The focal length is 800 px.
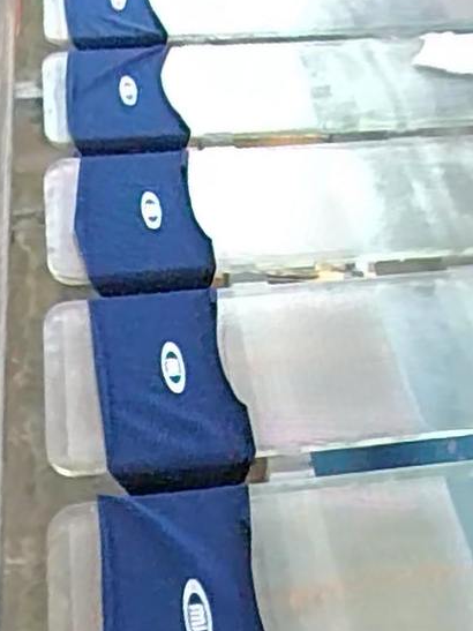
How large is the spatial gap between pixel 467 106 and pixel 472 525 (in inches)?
24.67

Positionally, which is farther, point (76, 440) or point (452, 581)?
point (76, 440)

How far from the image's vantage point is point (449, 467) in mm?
684

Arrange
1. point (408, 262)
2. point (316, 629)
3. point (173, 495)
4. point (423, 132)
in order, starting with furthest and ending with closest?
1. point (423, 132)
2. point (408, 262)
3. point (173, 495)
4. point (316, 629)

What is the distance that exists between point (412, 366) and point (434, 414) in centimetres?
5.7

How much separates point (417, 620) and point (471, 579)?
0.059 m

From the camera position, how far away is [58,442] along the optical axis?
687 millimetres

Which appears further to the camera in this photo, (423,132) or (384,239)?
(423,132)

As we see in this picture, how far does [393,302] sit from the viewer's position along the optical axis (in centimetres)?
82.4

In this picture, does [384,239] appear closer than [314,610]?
No

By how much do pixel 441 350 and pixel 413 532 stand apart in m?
0.206

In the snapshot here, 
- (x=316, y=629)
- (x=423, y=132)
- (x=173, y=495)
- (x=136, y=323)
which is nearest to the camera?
(x=316, y=629)

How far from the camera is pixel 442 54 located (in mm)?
1200

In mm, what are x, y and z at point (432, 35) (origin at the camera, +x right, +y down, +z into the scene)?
(283, -400, 1222)

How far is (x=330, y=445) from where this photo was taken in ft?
2.304

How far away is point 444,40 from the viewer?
1219 mm

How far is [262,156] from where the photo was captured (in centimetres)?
98.5

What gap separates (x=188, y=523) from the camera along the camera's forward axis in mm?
626

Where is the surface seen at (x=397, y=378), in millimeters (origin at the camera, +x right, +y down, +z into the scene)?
(150, 60, 749)

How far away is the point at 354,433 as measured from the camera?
2.322 feet

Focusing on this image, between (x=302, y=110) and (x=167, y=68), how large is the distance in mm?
198

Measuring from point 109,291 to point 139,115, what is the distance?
364mm

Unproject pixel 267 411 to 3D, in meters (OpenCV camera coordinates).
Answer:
(0.028, 0.087, 0.722)
